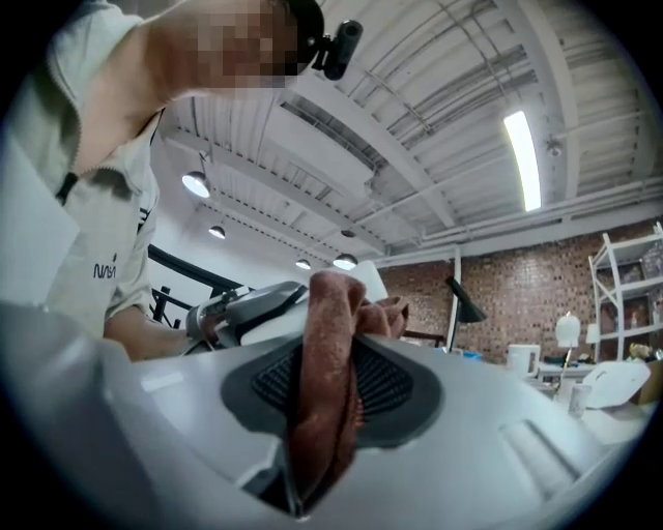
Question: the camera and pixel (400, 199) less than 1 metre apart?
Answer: nope

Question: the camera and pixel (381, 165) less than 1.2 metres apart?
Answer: nope

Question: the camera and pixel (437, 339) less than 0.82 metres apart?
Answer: nope

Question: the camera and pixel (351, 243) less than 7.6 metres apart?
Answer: yep

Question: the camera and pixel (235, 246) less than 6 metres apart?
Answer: yep

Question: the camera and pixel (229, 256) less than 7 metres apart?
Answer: yep

